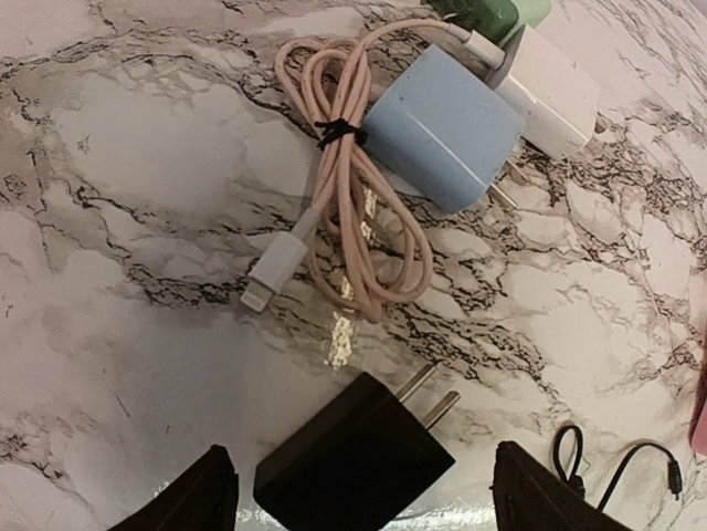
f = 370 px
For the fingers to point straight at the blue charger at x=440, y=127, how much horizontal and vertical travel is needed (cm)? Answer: right: 2.2; up: 8.3
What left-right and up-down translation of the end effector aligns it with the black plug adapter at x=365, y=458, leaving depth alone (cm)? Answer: right: 0.0; up: 0.4
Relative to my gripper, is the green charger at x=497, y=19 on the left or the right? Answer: right
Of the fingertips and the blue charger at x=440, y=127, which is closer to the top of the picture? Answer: the blue charger at x=440, y=127
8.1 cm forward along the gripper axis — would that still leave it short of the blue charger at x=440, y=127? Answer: nope
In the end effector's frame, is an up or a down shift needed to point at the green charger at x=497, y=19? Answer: up
